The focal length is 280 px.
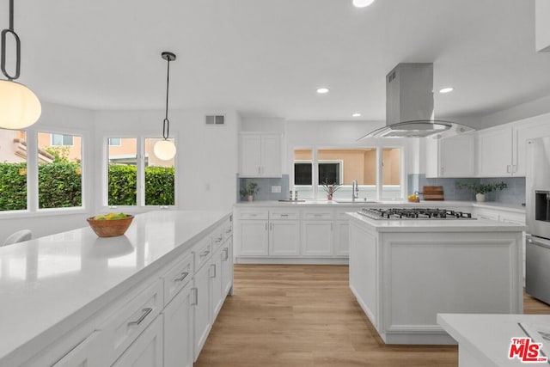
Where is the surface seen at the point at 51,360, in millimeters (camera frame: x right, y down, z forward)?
(-532, 421, 670)

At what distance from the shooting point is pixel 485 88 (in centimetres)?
350

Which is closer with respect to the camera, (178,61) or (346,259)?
(178,61)

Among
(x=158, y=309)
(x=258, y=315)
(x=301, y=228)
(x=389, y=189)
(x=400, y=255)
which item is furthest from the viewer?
(x=389, y=189)

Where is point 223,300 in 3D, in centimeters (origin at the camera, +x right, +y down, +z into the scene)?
(-49, 111, 268)

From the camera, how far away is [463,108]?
452cm

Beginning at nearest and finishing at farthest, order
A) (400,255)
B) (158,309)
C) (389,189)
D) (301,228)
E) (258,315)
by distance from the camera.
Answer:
1. (158,309)
2. (400,255)
3. (258,315)
4. (301,228)
5. (389,189)

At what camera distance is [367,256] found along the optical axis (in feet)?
8.18

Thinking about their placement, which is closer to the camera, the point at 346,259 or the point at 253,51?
the point at 253,51

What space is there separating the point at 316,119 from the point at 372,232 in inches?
129

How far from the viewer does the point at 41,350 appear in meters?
0.65

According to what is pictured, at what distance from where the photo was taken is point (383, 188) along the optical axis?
5.34m

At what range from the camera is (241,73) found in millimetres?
3055

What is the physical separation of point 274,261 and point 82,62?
3.52 meters

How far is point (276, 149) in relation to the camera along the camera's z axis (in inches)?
187

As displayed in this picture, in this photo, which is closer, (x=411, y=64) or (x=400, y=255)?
(x=400, y=255)

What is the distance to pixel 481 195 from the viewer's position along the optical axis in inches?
184

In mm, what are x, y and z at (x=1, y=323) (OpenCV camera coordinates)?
(-652, 334, 672)

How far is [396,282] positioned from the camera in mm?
2184

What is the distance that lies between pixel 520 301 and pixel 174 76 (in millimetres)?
3788

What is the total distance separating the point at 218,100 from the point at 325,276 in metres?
2.90

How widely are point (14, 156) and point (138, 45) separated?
306 centimetres

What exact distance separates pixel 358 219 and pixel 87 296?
2.26 metres
